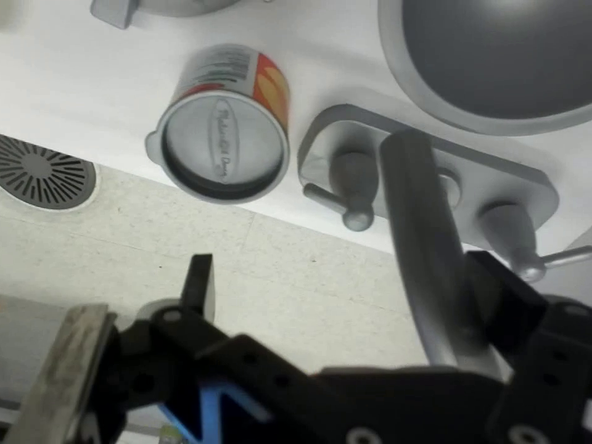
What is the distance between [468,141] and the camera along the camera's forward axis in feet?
0.995

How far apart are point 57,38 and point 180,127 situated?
11.6cm

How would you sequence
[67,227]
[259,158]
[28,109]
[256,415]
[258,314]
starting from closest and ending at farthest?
1. [256,415]
2. [259,158]
3. [28,109]
4. [67,227]
5. [258,314]

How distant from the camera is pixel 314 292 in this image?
1.272 m

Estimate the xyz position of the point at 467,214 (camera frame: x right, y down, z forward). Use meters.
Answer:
(0.117, -0.005, 0.323)

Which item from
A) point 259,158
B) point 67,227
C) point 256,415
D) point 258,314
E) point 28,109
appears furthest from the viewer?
point 258,314

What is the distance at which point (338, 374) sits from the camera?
0.316 feet

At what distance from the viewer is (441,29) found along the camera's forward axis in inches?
9.93

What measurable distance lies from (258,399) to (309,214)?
270mm

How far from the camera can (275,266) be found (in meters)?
1.200

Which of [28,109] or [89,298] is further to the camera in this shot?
[89,298]

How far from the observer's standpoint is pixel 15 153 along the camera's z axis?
37.83 inches

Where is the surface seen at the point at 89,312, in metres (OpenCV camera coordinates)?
(-0.051, 0.023, 0.109)

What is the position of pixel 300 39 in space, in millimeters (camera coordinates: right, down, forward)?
(2, -105, 263)

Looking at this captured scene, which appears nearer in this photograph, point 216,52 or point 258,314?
point 216,52

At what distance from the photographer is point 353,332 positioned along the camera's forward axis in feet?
4.564

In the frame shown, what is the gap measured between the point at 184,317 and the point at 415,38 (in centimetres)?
20.6

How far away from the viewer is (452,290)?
0.504 ft

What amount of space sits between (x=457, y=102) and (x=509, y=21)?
0.158ft

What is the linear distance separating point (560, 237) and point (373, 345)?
113.9 cm

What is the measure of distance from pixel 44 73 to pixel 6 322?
1.427 meters

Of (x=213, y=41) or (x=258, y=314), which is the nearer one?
(x=213, y=41)

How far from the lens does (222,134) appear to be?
8.86 inches
